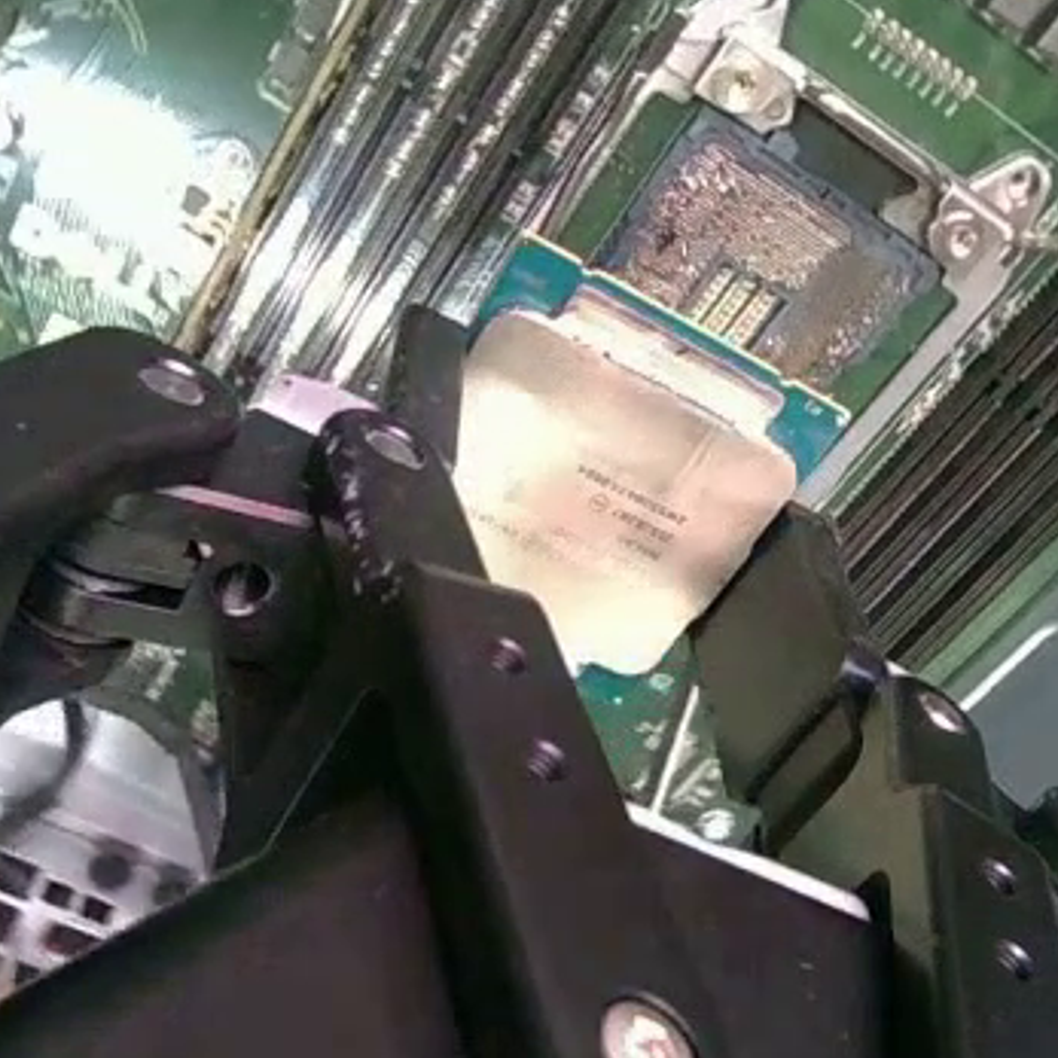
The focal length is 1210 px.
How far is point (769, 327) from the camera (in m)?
0.213
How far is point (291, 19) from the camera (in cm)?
19.0
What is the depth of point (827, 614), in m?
0.134
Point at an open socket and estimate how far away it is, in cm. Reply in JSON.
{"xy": [772, 236], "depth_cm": 20.4}
